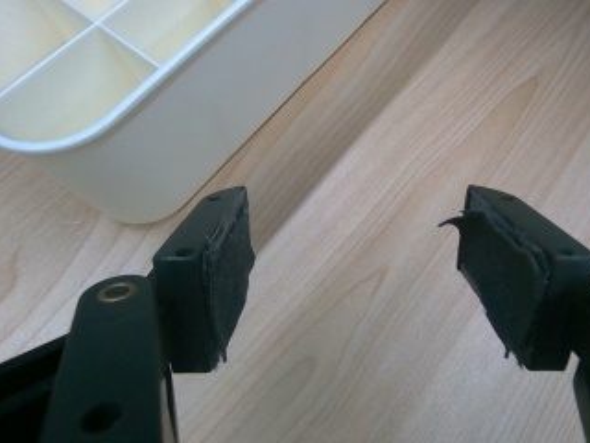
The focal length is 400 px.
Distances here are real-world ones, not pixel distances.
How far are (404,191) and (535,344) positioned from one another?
0.404ft

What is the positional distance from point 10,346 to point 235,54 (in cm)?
15.0

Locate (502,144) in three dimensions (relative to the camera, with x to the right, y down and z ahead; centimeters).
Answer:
(10.7, -3.9, 19.7)

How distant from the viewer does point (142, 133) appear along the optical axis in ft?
0.44

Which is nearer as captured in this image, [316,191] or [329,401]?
[329,401]

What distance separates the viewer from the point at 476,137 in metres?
0.20

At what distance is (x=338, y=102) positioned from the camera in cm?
21.1

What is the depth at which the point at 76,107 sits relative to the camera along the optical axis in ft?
0.60

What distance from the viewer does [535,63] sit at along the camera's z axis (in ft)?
0.70

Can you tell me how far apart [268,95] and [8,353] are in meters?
0.15

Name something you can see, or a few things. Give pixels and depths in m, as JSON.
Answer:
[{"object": "tabletop", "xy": [489, 111], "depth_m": 0.205}]

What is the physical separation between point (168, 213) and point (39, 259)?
6.2cm

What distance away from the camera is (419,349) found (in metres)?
0.16

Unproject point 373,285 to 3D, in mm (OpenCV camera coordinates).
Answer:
(35, 28, 175)

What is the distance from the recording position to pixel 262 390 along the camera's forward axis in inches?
6.39

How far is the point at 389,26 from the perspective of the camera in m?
0.23

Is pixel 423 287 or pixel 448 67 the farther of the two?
pixel 448 67

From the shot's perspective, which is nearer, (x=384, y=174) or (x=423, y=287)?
(x=423, y=287)
